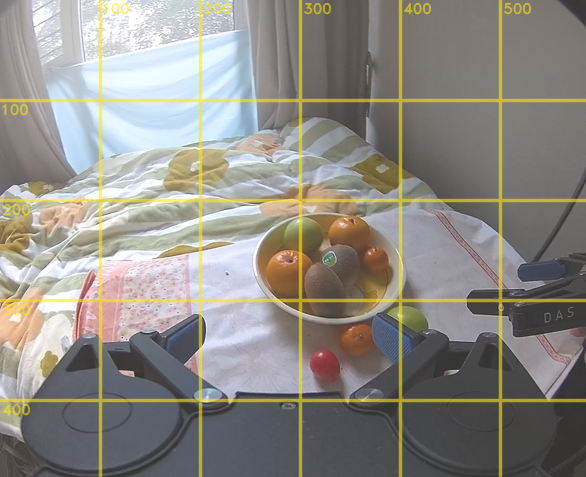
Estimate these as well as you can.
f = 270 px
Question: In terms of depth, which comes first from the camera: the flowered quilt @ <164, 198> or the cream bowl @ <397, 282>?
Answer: The cream bowl

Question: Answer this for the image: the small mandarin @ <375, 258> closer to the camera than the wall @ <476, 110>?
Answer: Yes

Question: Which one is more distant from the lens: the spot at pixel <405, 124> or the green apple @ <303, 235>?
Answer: The spot at pixel <405, 124>

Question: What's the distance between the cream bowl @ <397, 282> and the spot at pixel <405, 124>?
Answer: Roughly 111.9cm

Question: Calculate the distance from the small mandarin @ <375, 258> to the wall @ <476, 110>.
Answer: Roughly 86.2cm

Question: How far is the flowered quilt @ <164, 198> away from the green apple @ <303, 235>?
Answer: Roughly 69.1cm

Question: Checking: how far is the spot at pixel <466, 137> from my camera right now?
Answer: Roughly 81.2cm

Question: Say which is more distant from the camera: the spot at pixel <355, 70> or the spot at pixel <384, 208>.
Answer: The spot at pixel <355, 70>

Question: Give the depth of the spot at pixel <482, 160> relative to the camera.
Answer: Roughly 77.6cm

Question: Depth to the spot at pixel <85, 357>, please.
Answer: Roughly 7.4cm

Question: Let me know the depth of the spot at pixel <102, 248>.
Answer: Roughly 71.3cm

